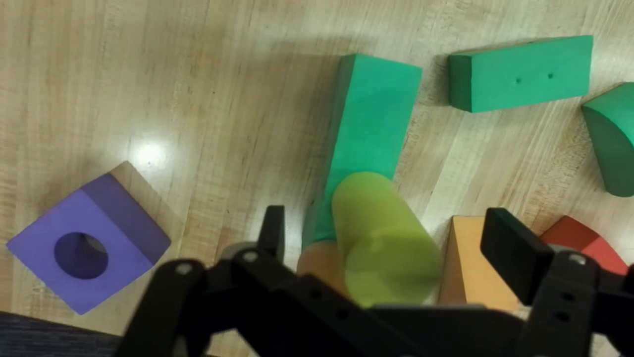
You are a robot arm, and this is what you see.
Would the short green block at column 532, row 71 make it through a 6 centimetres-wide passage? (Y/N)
Y

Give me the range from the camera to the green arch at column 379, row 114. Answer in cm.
19.7 centimetres

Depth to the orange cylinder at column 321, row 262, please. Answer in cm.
19.3 centimetres

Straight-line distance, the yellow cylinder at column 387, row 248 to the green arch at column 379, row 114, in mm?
83 millimetres

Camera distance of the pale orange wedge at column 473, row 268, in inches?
10.9 inches

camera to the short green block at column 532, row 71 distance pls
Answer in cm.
23.0 centimetres

